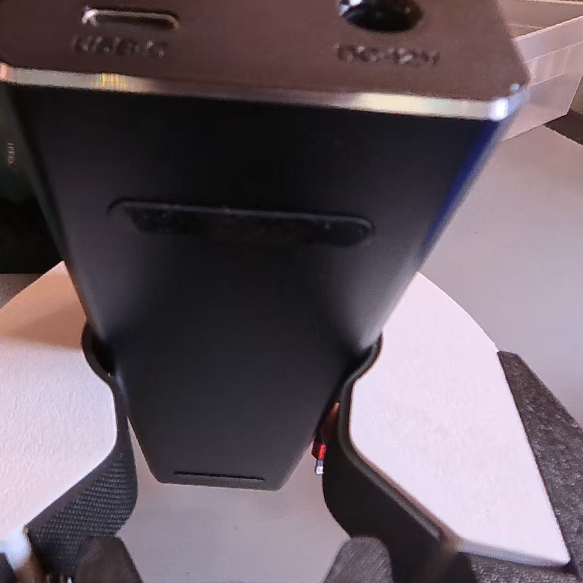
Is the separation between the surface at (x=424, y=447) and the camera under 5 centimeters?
No.
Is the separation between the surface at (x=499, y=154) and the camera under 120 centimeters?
Yes.
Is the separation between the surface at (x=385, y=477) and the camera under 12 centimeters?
Yes.
